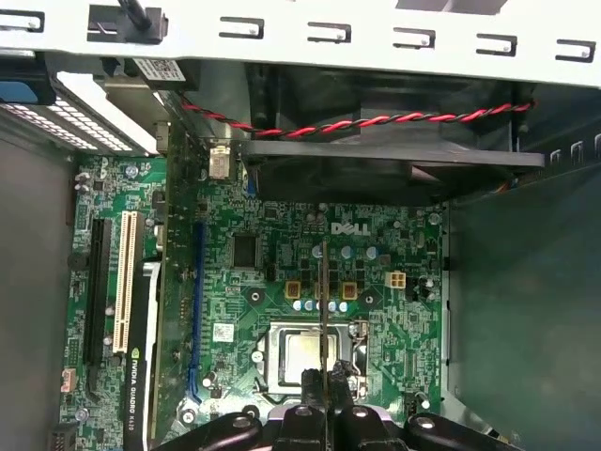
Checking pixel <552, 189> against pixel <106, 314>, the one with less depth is pixel <552, 189>.
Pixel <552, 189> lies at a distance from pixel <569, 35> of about 8.2 centimeters.
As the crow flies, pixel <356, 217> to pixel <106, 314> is 16.9 centimeters.
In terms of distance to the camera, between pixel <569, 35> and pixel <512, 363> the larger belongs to pixel <512, 363>.
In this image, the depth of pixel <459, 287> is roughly 24.5 centimeters.
